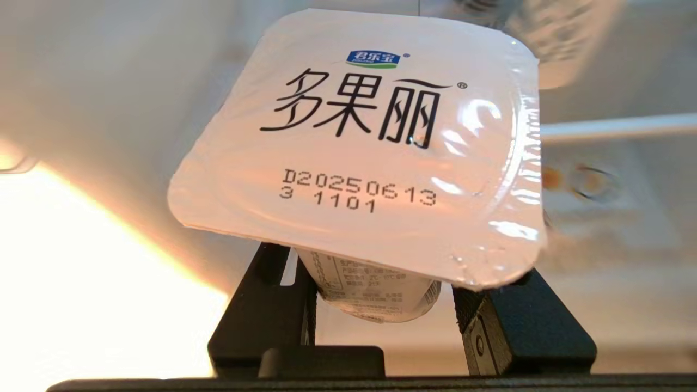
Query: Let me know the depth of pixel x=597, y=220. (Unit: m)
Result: 0.33 meters.
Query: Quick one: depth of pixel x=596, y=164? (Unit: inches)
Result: 14 inches.
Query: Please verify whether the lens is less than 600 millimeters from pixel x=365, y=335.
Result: Yep.
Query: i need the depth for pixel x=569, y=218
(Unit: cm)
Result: 34 centimeters.
